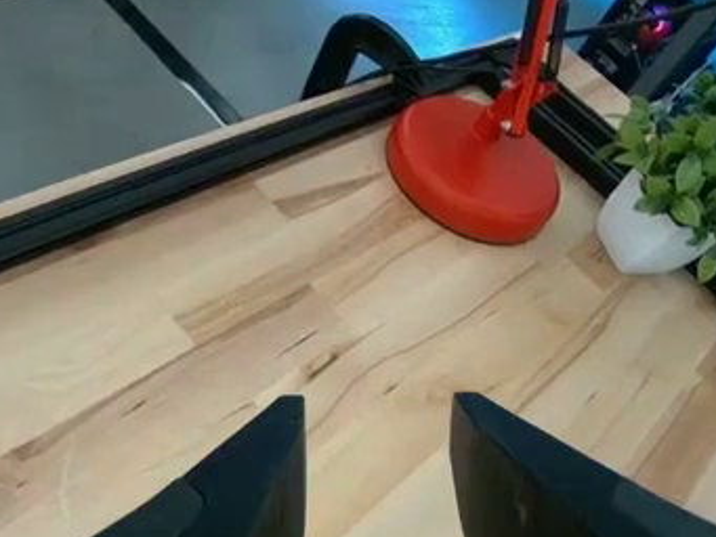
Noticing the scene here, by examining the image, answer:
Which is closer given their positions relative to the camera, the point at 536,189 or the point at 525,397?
the point at 525,397

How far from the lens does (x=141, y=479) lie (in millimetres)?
325

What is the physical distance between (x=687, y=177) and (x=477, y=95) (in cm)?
23.2

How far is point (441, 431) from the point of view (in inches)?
16.15

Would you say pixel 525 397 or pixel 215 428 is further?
pixel 525 397

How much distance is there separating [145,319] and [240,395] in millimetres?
70

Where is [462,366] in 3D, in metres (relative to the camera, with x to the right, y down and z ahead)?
(0.068, 0.065, 0.449)

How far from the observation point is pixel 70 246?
1.289ft

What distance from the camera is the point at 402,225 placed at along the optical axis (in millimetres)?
514

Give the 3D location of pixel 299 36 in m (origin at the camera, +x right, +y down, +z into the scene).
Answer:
(-0.195, -0.751, 2.245)

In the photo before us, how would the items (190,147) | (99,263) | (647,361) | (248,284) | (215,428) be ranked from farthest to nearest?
1. (647,361)
2. (190,147)
3. (248,284)
4. (99,263)
5. (215,428)

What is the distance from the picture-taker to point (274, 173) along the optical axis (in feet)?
1.631

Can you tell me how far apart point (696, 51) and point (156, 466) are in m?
1.949

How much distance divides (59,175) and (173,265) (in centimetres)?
125.7

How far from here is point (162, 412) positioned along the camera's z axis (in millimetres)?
351

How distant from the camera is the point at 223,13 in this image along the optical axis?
216.2cm

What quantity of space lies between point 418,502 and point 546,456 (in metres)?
0.312

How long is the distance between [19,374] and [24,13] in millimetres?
1808

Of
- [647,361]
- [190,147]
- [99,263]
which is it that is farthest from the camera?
[647,361]

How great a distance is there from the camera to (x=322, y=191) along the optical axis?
50.5 centimetres

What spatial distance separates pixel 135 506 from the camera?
0.316 metres

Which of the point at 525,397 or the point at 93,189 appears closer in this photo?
the point at 93,189

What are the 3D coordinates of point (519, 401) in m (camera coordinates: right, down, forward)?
(0.105, 0.088, 0.448)
